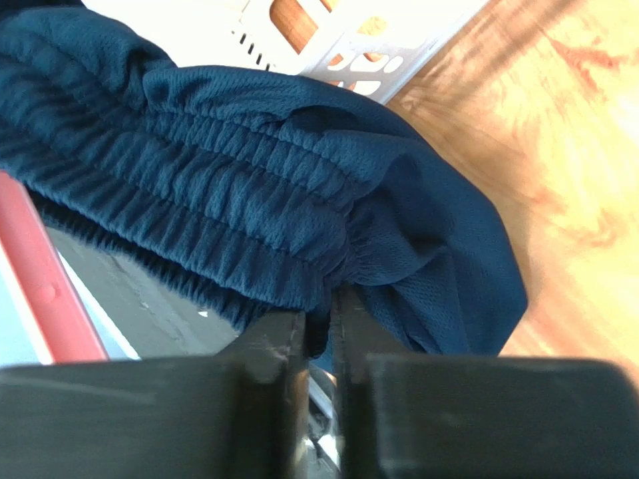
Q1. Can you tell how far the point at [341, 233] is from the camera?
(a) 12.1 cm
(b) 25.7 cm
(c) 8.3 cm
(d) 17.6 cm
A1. a

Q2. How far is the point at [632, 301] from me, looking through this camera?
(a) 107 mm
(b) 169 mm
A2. b

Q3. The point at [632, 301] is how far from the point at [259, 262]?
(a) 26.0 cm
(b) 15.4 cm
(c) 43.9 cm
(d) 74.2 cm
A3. b

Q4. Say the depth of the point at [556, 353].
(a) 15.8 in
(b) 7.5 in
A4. b

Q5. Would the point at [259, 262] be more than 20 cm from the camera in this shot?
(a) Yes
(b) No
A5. b

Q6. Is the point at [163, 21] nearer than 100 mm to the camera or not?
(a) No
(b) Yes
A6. a

